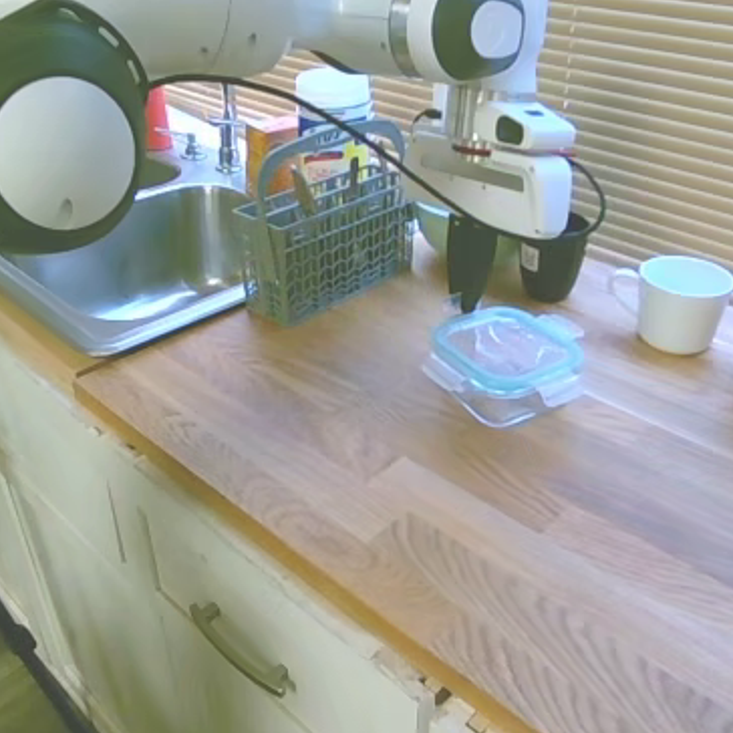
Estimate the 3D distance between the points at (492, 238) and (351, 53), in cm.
22.4
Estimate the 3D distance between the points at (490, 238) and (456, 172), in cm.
7.4
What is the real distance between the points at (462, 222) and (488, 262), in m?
0.05
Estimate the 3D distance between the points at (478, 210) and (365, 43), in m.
0.19
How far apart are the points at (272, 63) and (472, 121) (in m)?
0.27
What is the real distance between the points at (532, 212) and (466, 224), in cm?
9.6
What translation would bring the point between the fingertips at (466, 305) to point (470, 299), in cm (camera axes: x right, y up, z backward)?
0.3, 0.6, 1.4
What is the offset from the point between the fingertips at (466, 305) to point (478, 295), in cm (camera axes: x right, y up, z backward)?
1.2, 1.0, 0.9
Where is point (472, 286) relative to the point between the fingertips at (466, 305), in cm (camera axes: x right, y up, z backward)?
0.4, 1.8, 2.2
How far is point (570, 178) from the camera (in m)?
0.71
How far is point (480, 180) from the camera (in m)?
0.75
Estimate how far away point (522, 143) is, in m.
0.68
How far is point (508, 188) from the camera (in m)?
0.72
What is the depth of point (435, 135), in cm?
78.9
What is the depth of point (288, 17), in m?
0.47
